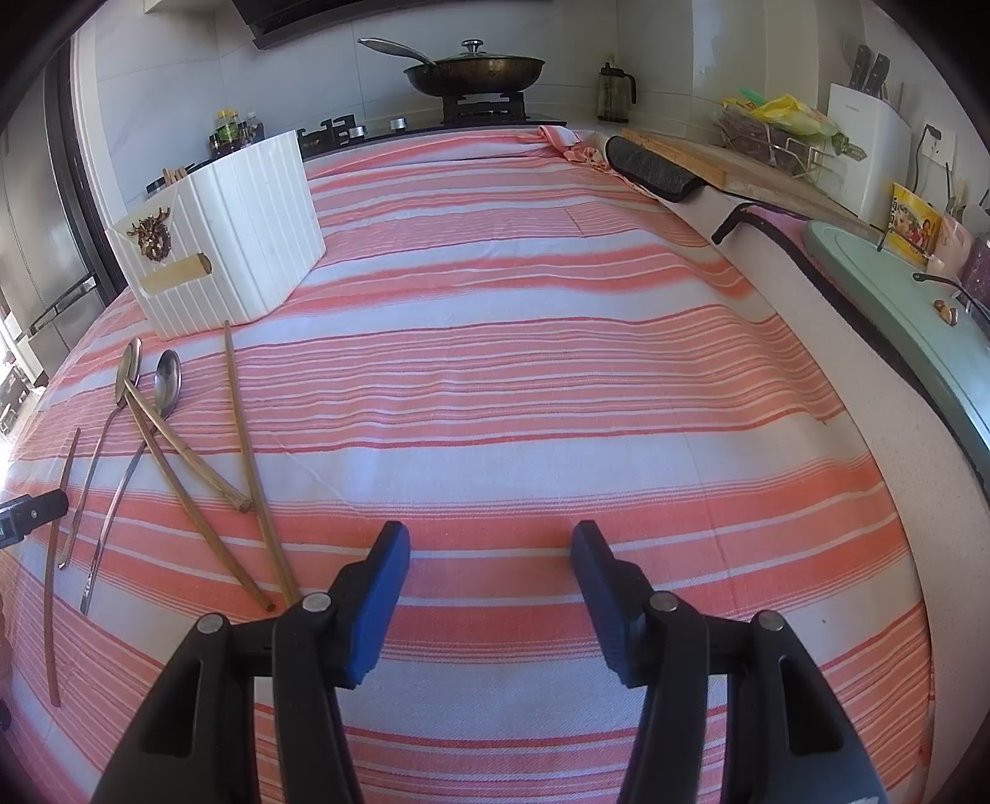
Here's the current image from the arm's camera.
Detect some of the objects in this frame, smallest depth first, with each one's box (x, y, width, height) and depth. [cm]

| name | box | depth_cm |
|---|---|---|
| wooden chopstick | [224, 321, 77, 285] | 11.5 |
| wooden chopstick | [128, 395, 147, 217] | 12.4 |
| wooden chopstick | [124, 378, 129, 135] | 13.7 |
| metal spoon | [80, 349, 101, 266] | 18.0 |
| white plastic basket | [107, 132, 218, 208] | 19.1 |
| wooden cutting board | [622, 129, 259, 113] | 21.2 |
| gas stove | [297, 92, 270, 69] | 69.9 |

